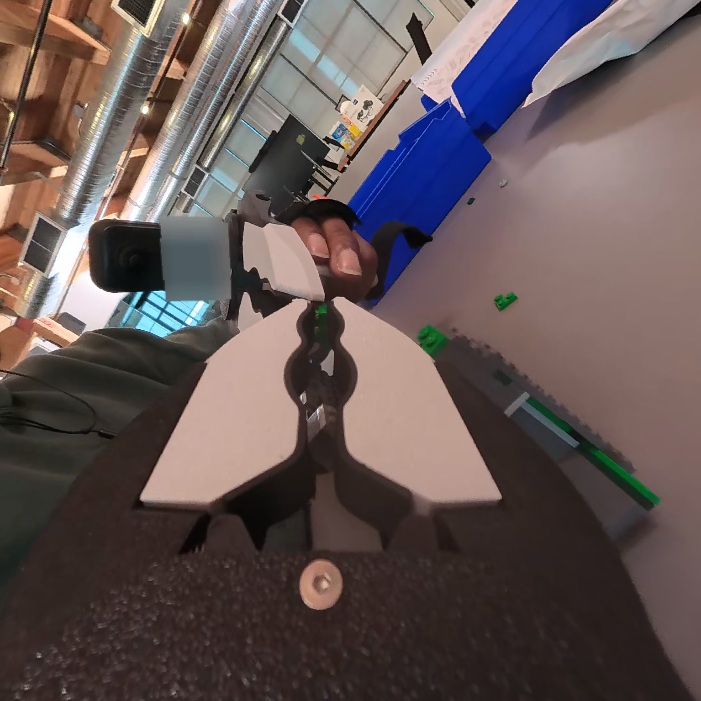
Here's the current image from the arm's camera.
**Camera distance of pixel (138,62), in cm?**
289.4 centimetres

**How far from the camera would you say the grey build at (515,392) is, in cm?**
15.4 centimetres

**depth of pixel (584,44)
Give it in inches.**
14.6 inches

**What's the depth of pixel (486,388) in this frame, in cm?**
15.2 centimetres

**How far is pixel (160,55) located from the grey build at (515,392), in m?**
4.308 metres

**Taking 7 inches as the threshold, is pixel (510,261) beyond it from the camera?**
Yes

